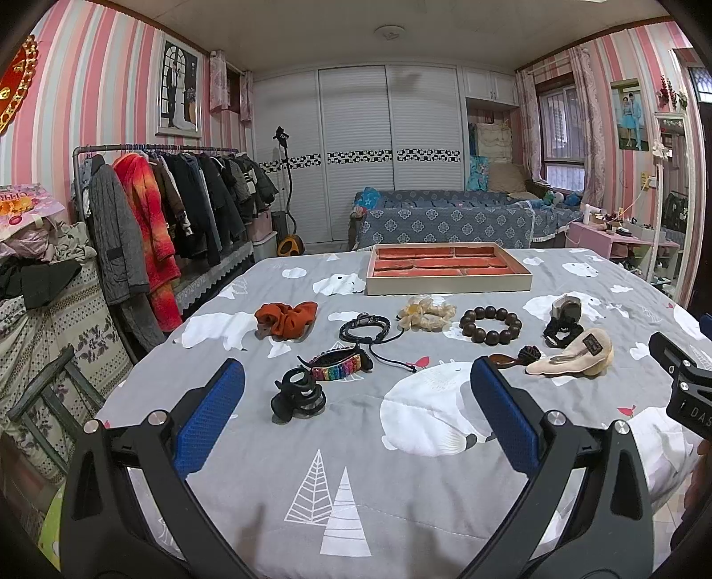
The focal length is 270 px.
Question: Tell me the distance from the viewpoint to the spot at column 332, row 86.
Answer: 304.3 cm

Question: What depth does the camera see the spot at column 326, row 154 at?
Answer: 345.3 cm

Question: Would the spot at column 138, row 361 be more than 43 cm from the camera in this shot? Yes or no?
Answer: yes

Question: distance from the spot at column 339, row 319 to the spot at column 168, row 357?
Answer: 28.6 cm

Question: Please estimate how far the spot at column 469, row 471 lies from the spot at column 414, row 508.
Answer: 5.6 cm

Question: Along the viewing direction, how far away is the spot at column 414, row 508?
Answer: 15.2 cm

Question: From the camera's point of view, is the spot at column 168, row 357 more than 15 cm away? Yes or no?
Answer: yes

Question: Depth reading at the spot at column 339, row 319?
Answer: 43.8 cm

